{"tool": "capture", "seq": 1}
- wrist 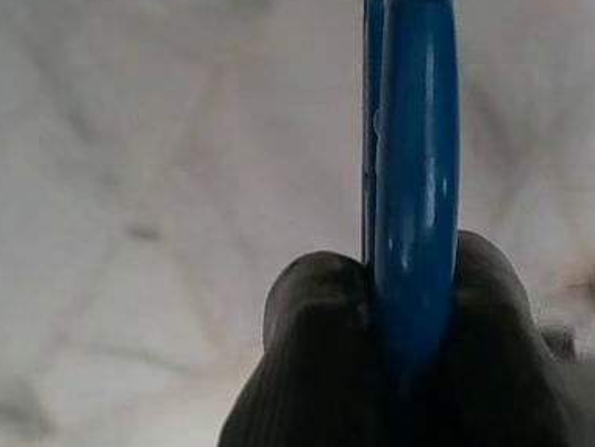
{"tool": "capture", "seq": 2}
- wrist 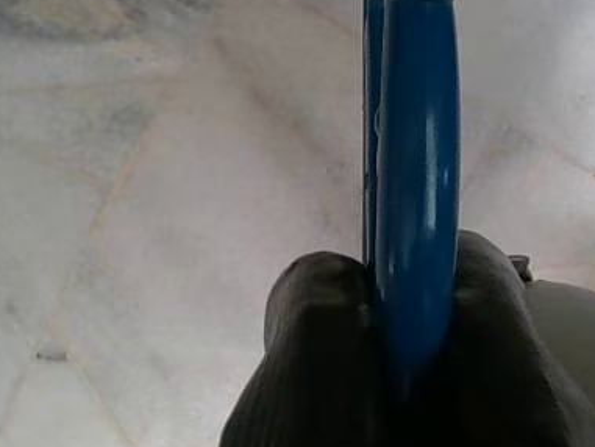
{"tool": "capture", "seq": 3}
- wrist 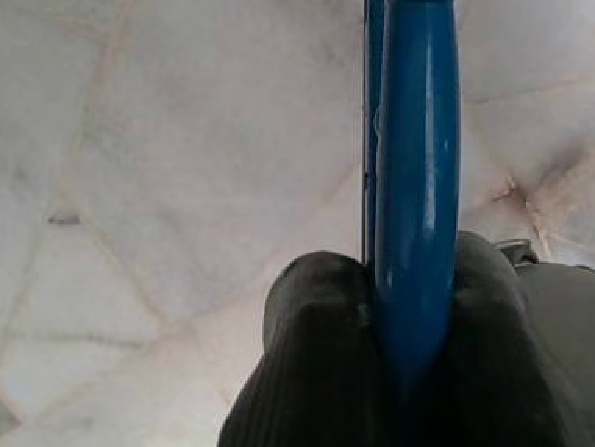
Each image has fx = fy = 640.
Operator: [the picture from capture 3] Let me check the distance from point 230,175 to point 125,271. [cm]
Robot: 14.9 centimeters
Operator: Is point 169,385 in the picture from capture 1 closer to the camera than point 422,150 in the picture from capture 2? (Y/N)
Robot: N
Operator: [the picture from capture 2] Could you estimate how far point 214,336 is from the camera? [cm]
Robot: 65.1 centimeters
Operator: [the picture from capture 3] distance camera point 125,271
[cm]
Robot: 66.9 centimeters
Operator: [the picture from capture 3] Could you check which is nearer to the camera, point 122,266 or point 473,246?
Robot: Point 473,246
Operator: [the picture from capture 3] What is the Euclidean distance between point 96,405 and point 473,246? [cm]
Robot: 68.0 centimeters
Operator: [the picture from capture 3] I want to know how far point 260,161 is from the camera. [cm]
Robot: 63.8 centimeters
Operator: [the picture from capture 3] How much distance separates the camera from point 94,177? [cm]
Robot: 66.2 centimeters
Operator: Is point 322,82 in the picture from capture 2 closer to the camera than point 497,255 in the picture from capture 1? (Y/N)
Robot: N
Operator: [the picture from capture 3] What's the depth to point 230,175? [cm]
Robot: 64.4 centimeters
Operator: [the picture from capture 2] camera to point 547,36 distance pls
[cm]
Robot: 59.7 centimeters
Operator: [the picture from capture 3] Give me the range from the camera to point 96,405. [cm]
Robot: 69.2 centimeters
